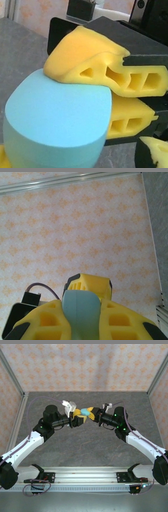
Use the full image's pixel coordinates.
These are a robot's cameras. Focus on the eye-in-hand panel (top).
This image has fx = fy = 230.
Need depth of the pale blue oval plastic case @ (55,129) from the camera. Measure in cm. Use a full sentence. The pale blue oval plastic case @ (55,129) has a depth from the camera of 7.7cm.
In terms of depth, which comes first from the camera: pixel (157,41) or pixel (25,136)? Use a full sentence. The nearer to the camera, of pixel (157,41) and pixel (25,136), is pixel (25,136).
How far is pixel (157,41) away from the pale blue oval plastic case @ (55,129) (cm)? Use a full sentence. distance from pixel (157,41) to the pale blue oval plastic case @ (55,129) is roughly 9.9cm
Find the depth of pixel (77,42). Measure in cm. Use a full sentence. The z-distance from the camera to pixel (77,42) is 10.7cm.
ok so pixel (62,7) and pixel (78,19), which one is further away from the camera in this shot
Use a full sentence. Seen from the camera, of pixel (62,7) and pixel (78,19) the further one is pixel (62,7).
Is pixel (8,77) less than 20cm away from where the picture was taken? No.
Quick one: depth of pixel (57,89) (cm)? Use a full sentence. The distance between the lens and pixel (57,89) is 9.5cm.
